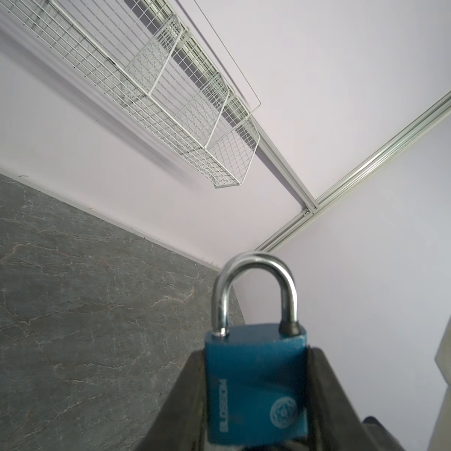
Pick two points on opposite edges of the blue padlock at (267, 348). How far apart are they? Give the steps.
Actual size ≈ 3.5 cm
Opposite edges: (204, 349), (306, 348)
Apparent size = sqrt((306 - 204)^2 + (349 - 348)^2) = 102 px
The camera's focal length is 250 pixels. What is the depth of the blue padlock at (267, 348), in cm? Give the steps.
Depth = focal length * actual size / apparent size = 250 * 3.5 / 102 = 8.6 cm
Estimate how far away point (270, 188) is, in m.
0.773
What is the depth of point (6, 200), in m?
0.419
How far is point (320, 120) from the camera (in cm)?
65.7
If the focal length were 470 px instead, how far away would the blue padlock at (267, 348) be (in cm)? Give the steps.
Depth = focal length * actual size / apparent size = 470 * 3.5 / 102 = 16.1 cm
